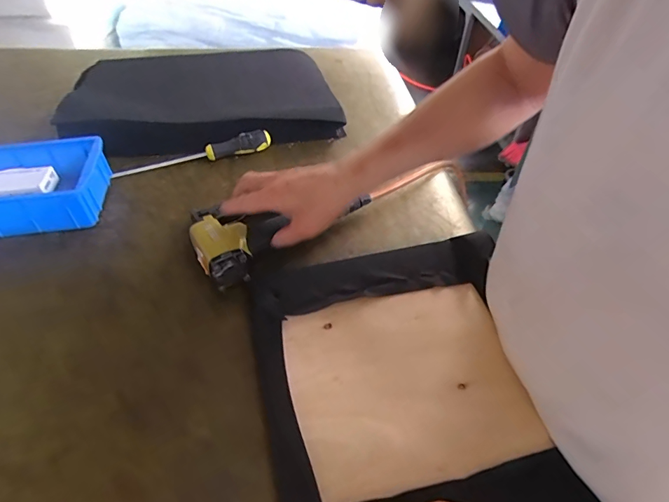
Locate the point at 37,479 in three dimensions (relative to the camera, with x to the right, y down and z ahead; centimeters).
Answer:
(-24.5, 18.8, 32.9)

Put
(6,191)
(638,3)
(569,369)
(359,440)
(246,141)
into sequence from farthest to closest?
1. (246,141)
2. (6,191)
3. (359,440)
4. (569,369)
5. (638,3)

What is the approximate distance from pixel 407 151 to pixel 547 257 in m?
0.185

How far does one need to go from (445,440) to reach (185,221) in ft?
1.396

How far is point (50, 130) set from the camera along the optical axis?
61.5 cm

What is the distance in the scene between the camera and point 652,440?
26.6 centimetres

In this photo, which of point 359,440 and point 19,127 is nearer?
point 359,440

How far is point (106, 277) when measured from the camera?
490 millimetres

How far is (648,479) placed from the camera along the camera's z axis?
278 mm

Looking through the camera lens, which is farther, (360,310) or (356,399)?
(360,310)

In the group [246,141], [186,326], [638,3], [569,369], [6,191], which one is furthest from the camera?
[246,141]

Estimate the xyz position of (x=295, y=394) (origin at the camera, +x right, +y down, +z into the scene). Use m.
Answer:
(-0.037, 0.137, 0.387)

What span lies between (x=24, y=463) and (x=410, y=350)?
361 millimetres

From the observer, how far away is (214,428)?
1.214ft

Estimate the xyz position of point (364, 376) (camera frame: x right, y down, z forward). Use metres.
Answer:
(0.030, 0.126, 0.406)

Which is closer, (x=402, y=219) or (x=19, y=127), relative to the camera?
(x=402, y=219)

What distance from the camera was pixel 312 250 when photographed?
20.48 inches

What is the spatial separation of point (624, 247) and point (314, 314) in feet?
0.961

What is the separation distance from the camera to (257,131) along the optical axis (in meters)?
0.678

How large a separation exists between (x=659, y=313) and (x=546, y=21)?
0.224 meters

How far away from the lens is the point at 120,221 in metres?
0.541

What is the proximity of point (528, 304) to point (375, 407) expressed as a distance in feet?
0.550

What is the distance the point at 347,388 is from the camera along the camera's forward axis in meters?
0.396
